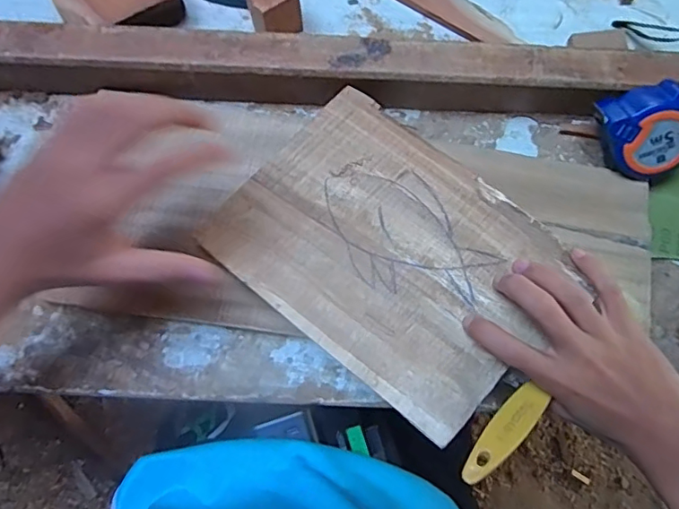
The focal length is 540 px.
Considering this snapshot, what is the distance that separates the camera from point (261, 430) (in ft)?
1.451

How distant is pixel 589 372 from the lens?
0.303 metres

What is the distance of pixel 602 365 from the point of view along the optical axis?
0.995 feet

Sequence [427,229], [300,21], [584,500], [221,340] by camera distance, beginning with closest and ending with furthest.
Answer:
[427,229] → [221,340] → [300,21] → [584,500]

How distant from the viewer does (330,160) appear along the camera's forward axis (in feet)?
1.252

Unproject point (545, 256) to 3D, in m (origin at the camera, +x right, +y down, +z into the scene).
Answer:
(0.137, 0.002, 0.347)

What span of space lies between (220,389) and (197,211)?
0.131m

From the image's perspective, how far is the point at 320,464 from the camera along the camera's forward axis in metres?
0.407

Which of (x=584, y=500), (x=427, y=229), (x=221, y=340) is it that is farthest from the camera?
(x=584, y=500)

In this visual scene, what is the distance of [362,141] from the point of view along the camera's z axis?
38.4cm

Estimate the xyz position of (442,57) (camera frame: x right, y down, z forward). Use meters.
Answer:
(0.076, -0.145, 0.389)

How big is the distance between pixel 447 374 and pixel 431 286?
0.187 feet

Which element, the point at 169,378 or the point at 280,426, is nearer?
the point at 169,378

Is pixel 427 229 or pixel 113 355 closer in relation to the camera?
pixel 427 229

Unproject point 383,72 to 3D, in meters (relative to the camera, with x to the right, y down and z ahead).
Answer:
(0.032, -0.134, 0.391)

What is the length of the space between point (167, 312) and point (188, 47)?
7.58 inches

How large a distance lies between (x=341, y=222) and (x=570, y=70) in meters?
0.205

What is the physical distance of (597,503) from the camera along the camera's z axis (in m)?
1.041

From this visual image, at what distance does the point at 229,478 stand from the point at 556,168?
34.1 cm

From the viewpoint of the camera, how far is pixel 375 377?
0.333m

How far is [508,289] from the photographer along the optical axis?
0.321 meters

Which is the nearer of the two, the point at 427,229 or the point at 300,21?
the point at 427,229

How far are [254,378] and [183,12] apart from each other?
0.308 metres
